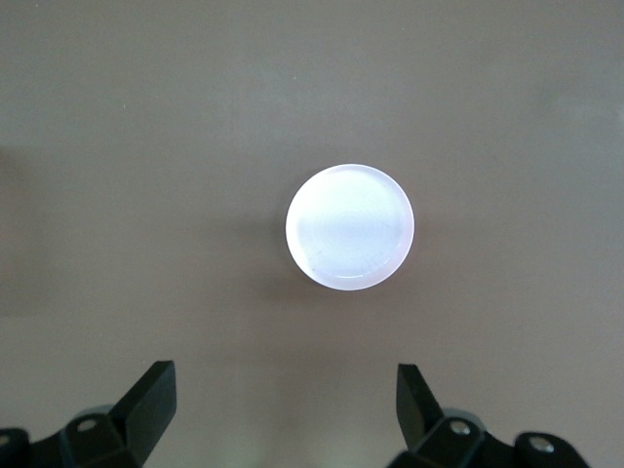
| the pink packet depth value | no pink packet visible |
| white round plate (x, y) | [349, 227] |
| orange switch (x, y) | no orange switch visible |
